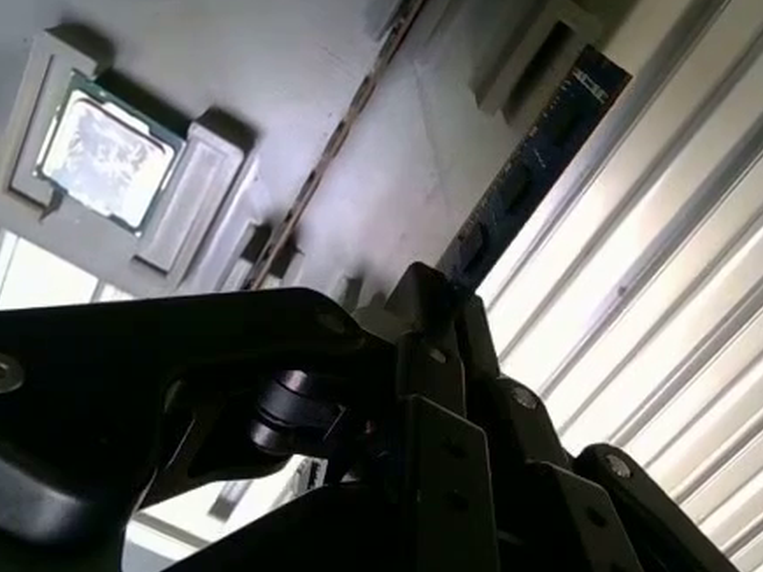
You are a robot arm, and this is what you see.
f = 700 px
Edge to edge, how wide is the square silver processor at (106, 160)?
My estimate is 3.4 centimetres.

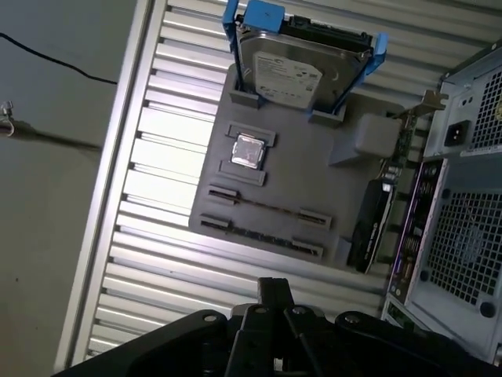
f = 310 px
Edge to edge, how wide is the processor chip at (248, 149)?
My estimate is 3.6 centimetres.

